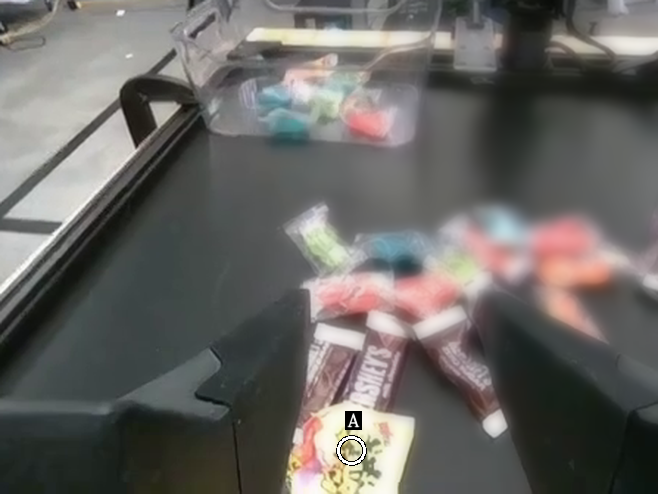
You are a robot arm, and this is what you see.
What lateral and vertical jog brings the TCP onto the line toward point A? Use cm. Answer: 1.2 cm to the left and 12.5 cm down.
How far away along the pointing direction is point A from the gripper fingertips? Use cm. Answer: Point A: 8.7 cm.
